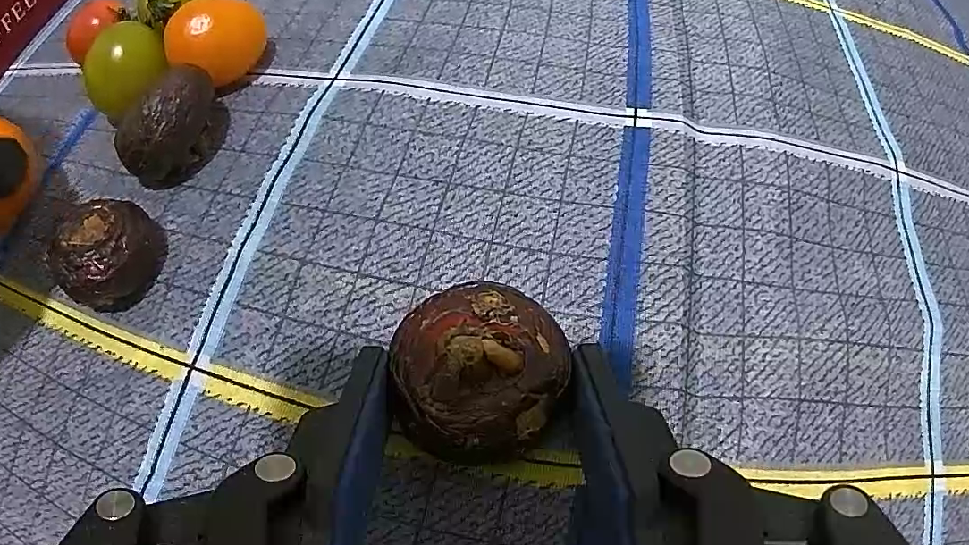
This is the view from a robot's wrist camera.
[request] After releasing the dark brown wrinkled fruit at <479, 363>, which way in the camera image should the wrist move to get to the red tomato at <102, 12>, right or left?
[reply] left
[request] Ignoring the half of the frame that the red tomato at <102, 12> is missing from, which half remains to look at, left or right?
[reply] left
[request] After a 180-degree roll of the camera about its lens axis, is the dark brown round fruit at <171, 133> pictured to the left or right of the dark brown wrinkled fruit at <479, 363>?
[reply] right
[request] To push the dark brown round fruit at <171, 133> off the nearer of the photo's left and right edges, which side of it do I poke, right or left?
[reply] right
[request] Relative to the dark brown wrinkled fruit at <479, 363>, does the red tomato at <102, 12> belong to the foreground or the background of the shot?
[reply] the background
